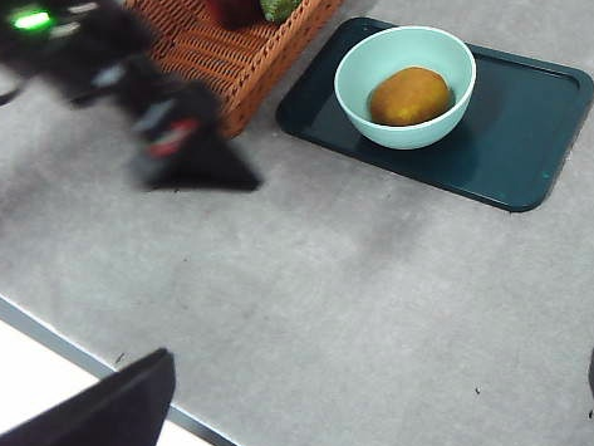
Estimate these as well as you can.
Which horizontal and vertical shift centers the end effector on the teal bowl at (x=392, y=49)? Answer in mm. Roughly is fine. right by 10 and up by 38
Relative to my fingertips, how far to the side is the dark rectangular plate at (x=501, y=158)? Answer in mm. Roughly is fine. right by 103
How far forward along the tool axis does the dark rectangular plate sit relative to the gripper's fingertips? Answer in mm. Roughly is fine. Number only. 372
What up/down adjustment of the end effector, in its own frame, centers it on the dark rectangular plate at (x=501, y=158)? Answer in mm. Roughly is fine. down by 48
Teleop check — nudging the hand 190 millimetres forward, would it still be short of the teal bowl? yes
